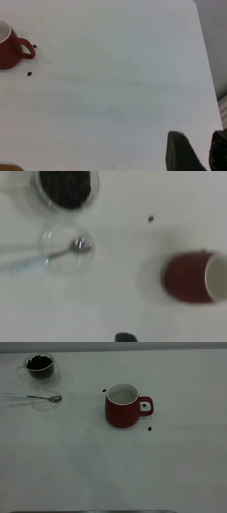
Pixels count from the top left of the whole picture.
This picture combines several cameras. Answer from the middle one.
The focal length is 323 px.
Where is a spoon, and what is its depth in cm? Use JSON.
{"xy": [26, 262], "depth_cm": 46.0}
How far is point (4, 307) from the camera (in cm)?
44.9
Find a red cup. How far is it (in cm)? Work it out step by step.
Position in the image: (186, 277)
Edge pixels: (200, 251), (200, 303)
Size in pixels = 303 − 251 = 52 px
Actual size ≈ 8.3 cm
Depth = focal length × actual size ÷ size in pixels = 323 × 8.3 ÷ 52 = 51.6 cm
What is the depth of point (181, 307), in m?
0.582
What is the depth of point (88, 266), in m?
0.503
